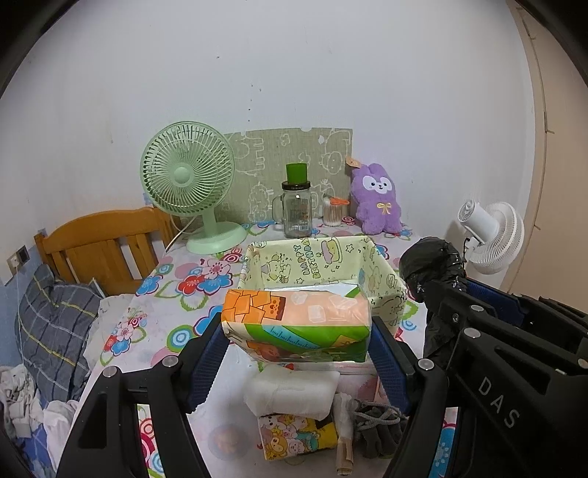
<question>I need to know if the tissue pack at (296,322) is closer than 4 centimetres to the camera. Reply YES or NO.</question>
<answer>NO</answer>
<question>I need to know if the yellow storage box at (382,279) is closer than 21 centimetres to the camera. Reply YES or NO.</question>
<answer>NO</answer>
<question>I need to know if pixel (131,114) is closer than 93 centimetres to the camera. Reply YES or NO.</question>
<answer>YES</answer>
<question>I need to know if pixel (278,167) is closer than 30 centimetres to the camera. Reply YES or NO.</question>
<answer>NO</answer>
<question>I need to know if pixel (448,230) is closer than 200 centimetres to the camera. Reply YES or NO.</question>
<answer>YES</answer>
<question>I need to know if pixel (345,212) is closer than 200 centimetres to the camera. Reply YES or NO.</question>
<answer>YES</answer>
